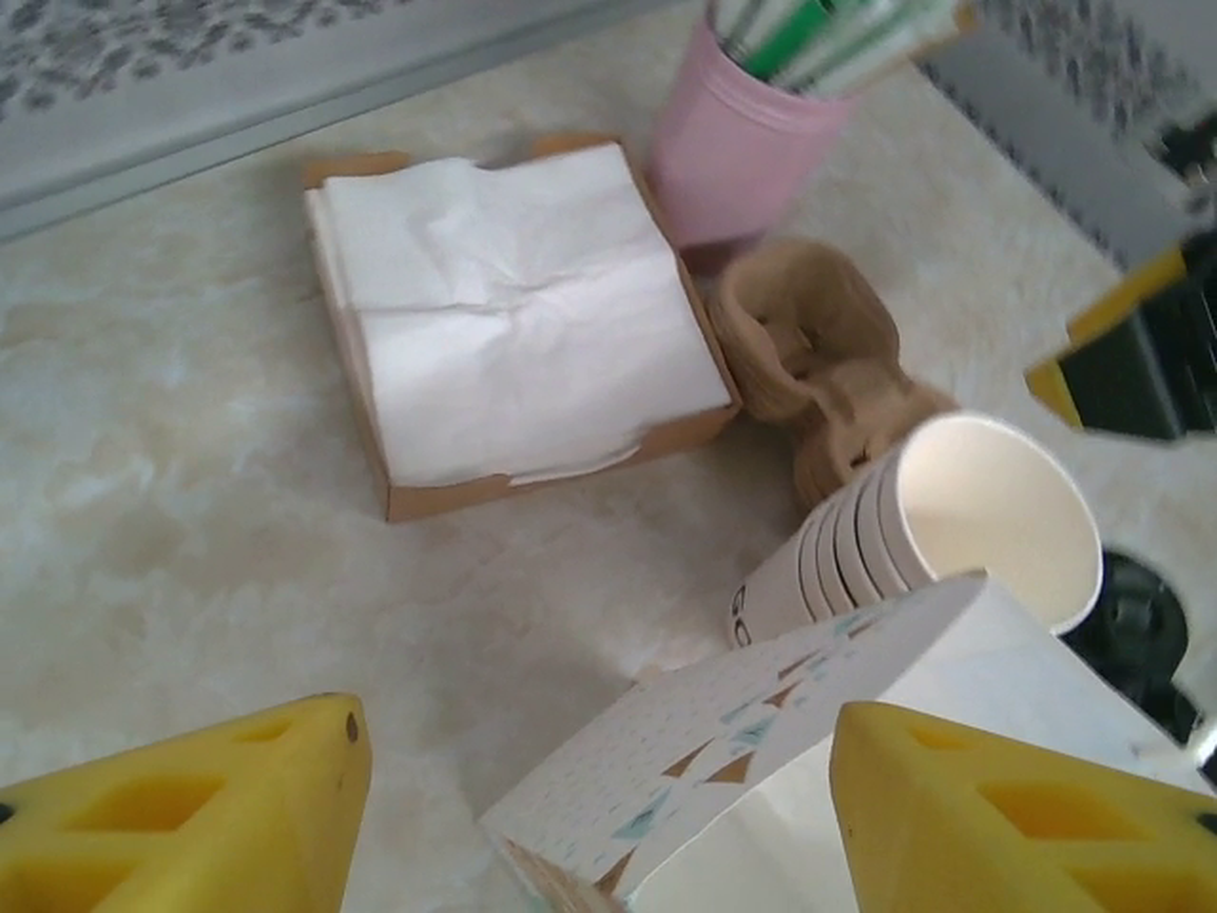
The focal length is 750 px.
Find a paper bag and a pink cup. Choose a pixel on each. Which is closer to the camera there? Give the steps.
Paper bag: pixel (691, 799), depth ≈ 15.5 cm
Pink cup: pixel (736, 147), depth ≈ 43.2 cm
Comparison: 15.5 < 43.2
Answer: paper bag
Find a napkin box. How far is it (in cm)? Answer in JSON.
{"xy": [404, 503], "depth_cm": 38.5}
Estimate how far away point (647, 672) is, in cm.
41.8
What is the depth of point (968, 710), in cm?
15.9
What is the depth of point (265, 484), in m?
0.406
